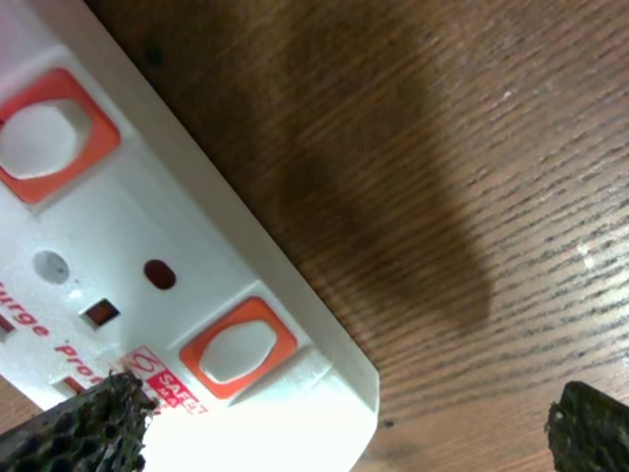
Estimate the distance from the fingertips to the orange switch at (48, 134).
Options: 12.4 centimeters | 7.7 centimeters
7.7 centimeters
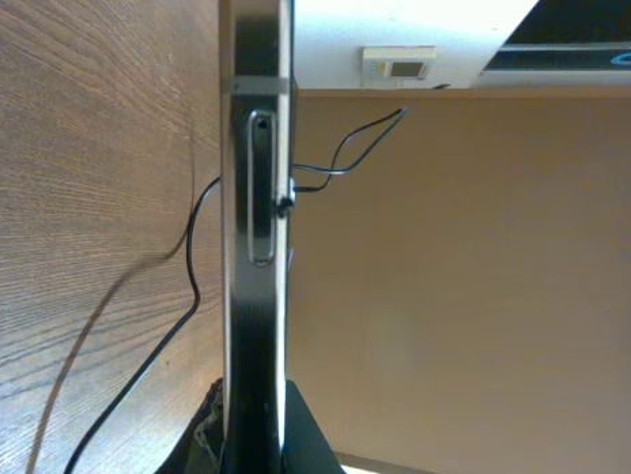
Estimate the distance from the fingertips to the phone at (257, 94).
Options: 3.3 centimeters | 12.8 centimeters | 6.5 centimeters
6.5 centimeters
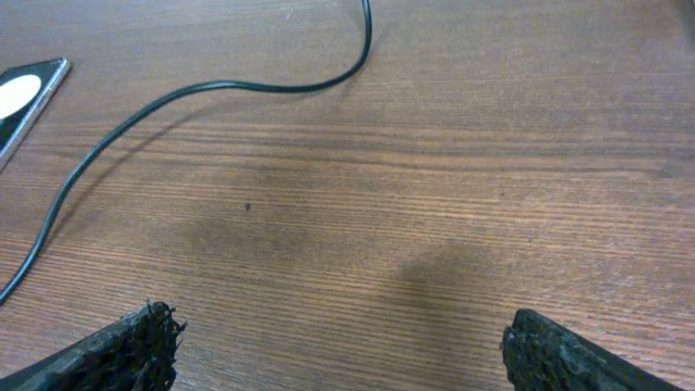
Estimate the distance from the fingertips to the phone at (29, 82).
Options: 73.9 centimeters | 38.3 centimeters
38.3 centimeters
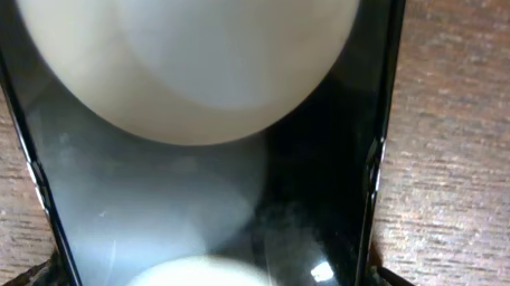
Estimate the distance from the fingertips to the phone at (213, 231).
1.7 centimeters
